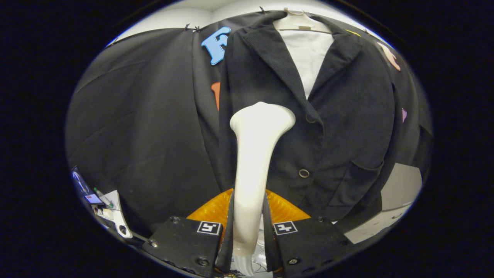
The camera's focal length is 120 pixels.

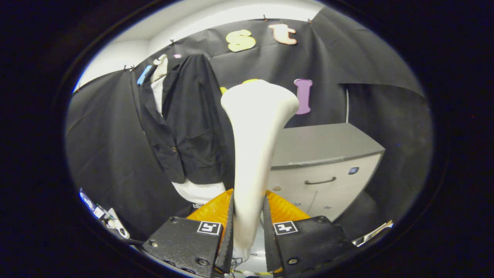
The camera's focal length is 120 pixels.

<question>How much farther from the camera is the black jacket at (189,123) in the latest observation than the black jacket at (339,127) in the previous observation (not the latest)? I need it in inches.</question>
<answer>8.9 inches</answer>
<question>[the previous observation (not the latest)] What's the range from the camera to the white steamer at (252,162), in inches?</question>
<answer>Around 4.9 inches</answer>
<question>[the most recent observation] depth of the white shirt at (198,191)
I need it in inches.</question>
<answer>Around 18.8 inches</answer>
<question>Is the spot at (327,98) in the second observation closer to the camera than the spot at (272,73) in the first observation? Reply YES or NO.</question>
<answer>NO</answer>
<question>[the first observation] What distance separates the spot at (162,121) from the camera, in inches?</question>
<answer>Around 25.5 inches</answer>
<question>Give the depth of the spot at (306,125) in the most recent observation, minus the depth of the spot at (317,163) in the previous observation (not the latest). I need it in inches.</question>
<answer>23.7 inches</answer>
